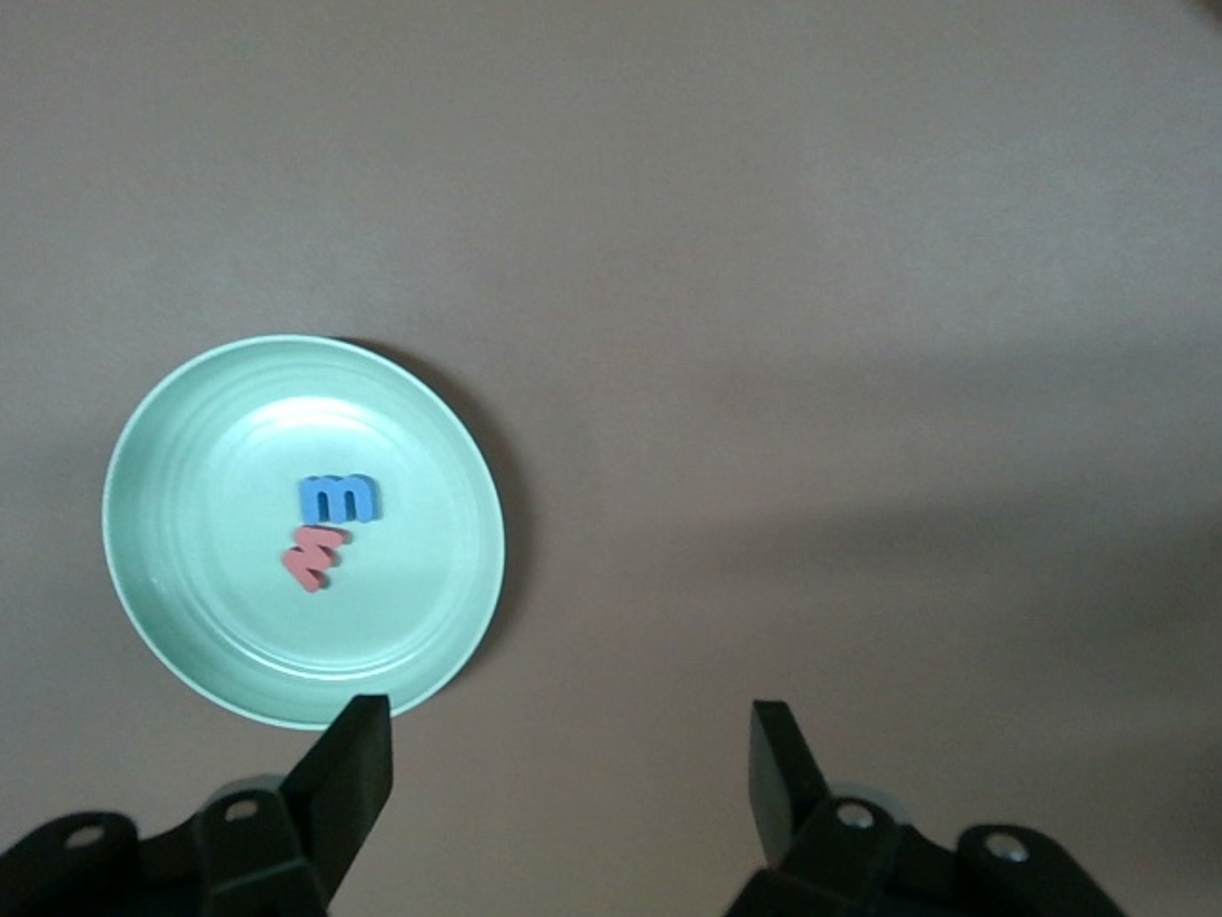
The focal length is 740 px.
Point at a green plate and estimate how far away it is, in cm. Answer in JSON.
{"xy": [205, 505], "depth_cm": 38.3}
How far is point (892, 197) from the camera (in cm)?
35.5
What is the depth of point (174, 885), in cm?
10.0
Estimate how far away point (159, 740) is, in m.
0.41
